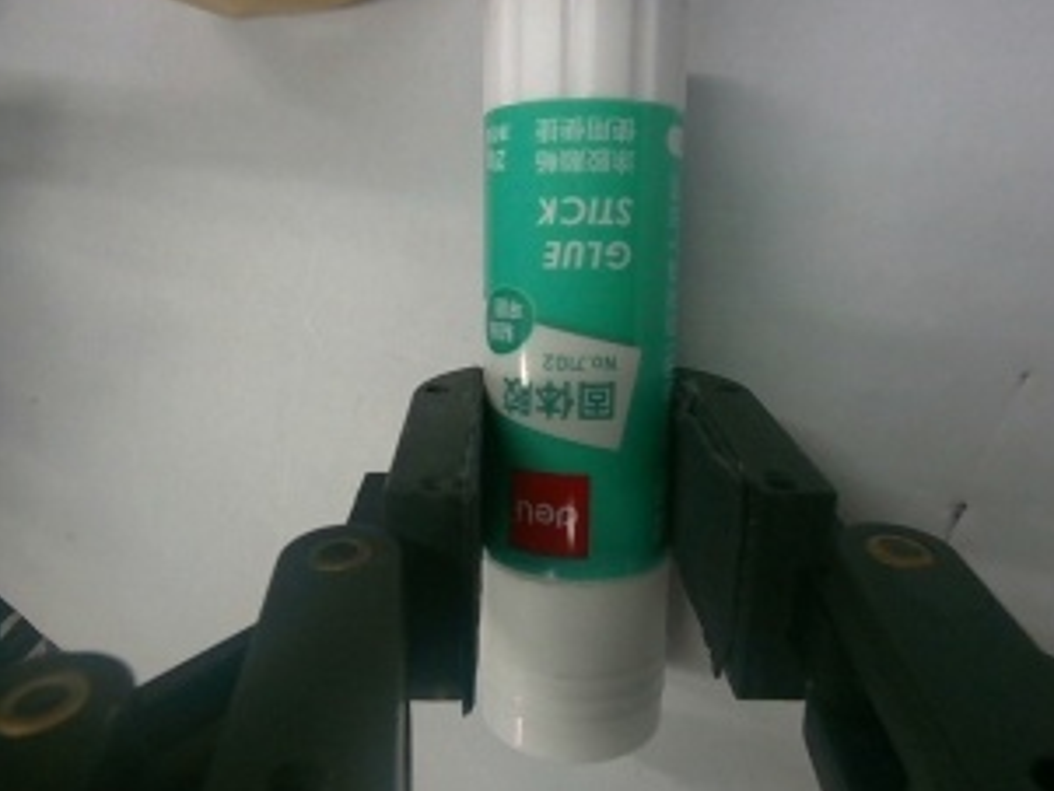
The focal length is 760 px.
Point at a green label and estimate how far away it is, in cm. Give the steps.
Position in the image: (579, 152)
Opposite edges: (584, 99), (584, 575)
Size in pixels = 575 - 99 = 476 px
Actual size ~ 4.9 cm
Depth = focal length * actual size / size in pixels = 760 * 4.9 / 476 = 7.8 cm
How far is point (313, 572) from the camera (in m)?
0.07
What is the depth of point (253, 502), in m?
0.17
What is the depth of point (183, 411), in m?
0.18
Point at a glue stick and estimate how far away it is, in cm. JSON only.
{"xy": [586, 64], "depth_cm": 7.2}
